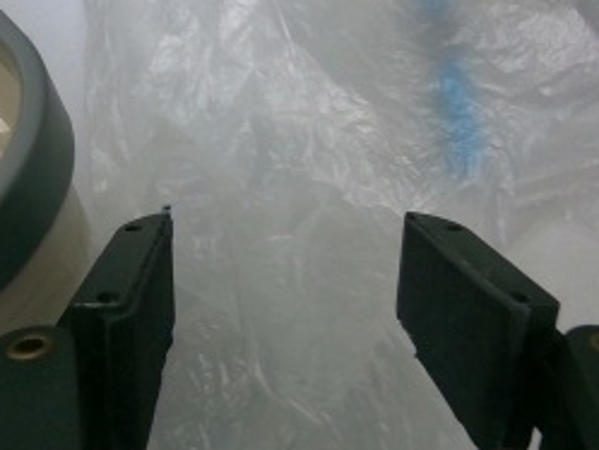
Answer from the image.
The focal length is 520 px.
What's the range from the camera to the spot at pixel (366, 167)? Answer in inches.
7.4 in
Which of the two, the spot at pixel (585, 15) or the spot at pixel (472, 405), is further from the camera?
The spot at pixel (585, 15)
How much distance lies between the spot at pixel (366, 167) and the spot at pixel (448, 381), point to point? Answer in inches.
4.3 in
